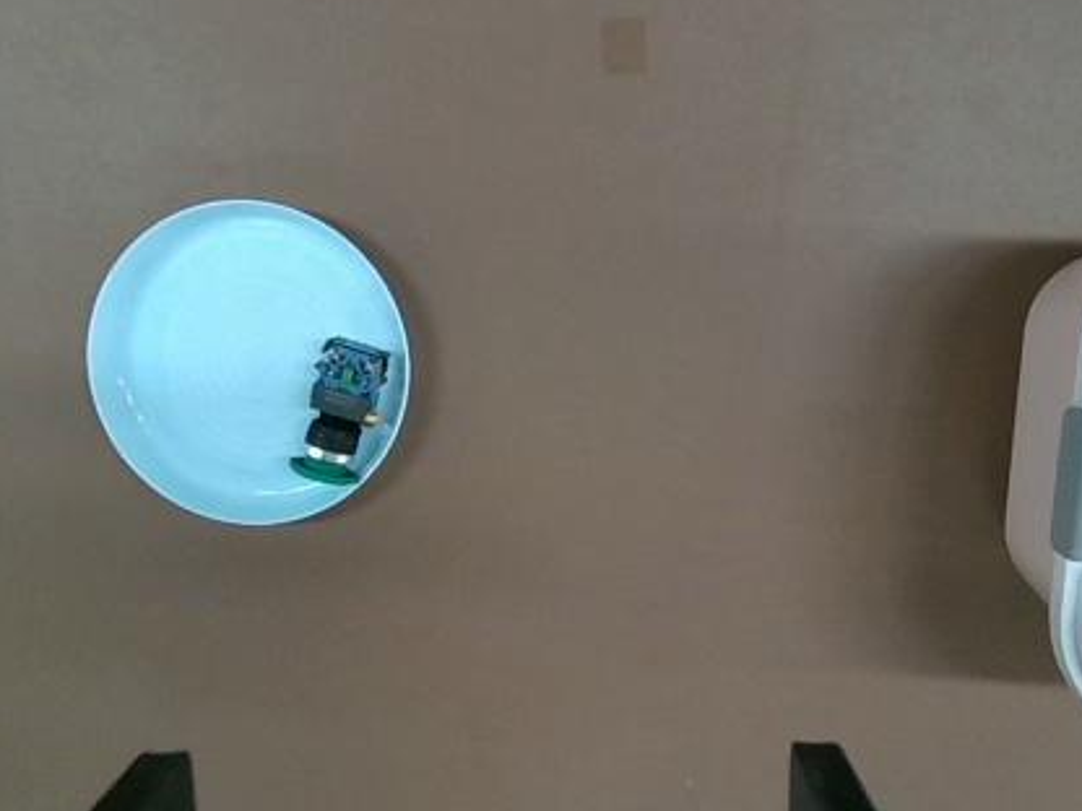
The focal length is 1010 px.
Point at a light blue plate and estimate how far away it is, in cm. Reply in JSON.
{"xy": [217, 315], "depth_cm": 57.7}
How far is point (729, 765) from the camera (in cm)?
60.4
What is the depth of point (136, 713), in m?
0.618
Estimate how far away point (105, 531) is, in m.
0.603
